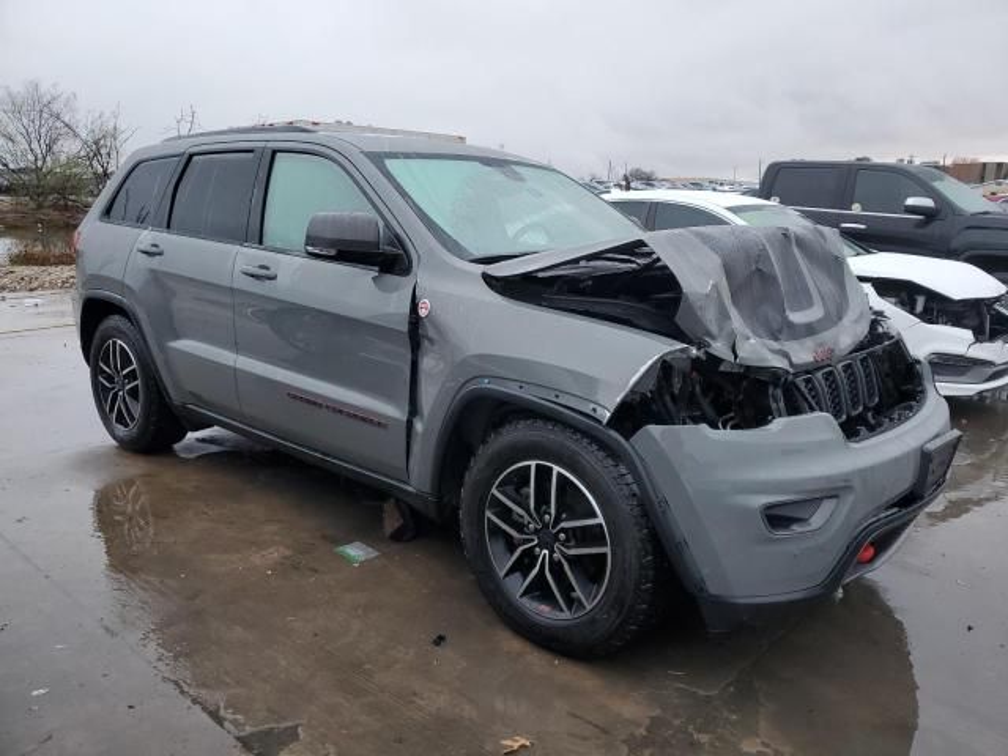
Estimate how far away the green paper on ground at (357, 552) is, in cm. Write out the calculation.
Endpoints: (335, 550), (379, 553)
Physical size ≈ 20.0 cm
Size in the image = √((379 − 335)² + (553 − 550)²) = 44 px
Focal length ≈ 860 px
Distance from the camera = focal length × physical size / size in the image = 860 × 20.0 / 44 = 390.9 cm
